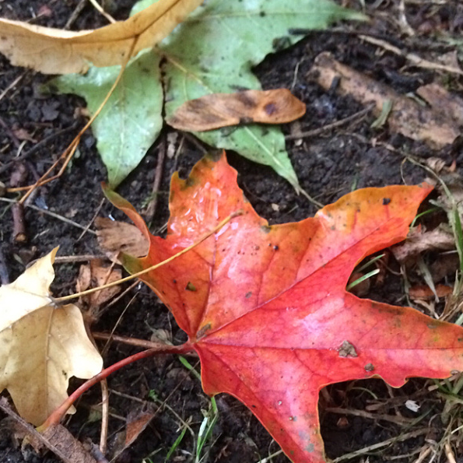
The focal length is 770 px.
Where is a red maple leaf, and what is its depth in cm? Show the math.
Location: (292, 303)
Edges: (109, 197), (448, 374)
Apparent size = sqrt((448 - 109)**2 + (374 - 197)**2) = 382 px
Physical size ~ 9.7 cm
Depth = focal length * physical size / apparent size = 770 * 9.7 / 382 = 19.6 cm
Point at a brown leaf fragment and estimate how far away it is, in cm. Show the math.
Location: (387, 99)
Edges: (315, 63), (455, 139)
Apparent size = sqrt((455 - 315)**2 + (139 - 63)**2) = 159 px
Physical size ~ 4.7 cm
Depth = focal length * physical size / apparent size = 770 * 4.7 / 159 = 22.8 cm
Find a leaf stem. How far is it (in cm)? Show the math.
Location: (152, 267)
Edges: (55, 303), (242, 212)
Apparent size = sqrt((242 - 55)**2 + (303 - 212)**2) = 208 px
Physical size ~ 5.4 cm
Depth = focal length * physical size / apparent size = 770 * 5.4 / 208 = 20.0 cm
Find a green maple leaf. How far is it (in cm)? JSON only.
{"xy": [201, 69], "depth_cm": 22.6}
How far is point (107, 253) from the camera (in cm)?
21.6
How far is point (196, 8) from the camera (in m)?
0.228
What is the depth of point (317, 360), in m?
0.187
